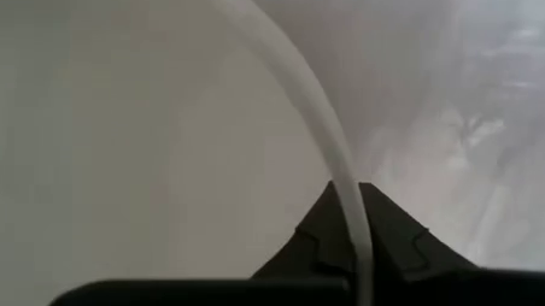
does the spot at pixel column 435, row 170 exceed 2.2 inches in distance from the camera
Reply YES or NO.
Answer: YES
Is the spot at pixel column 399, row 231 located more distant from the camera compared to the spot at pixel column 175, row 207? Reply YES or NO.
Answer: NO
Please report the distance between the lens and the spot at pixel column 58, row 251.
Answer: approx. 6 inches
Estimate the true distance between the spot at pixel column 58, row 251 and the spot at pixel column 435, row 170.
Answer: approx. 5 inches
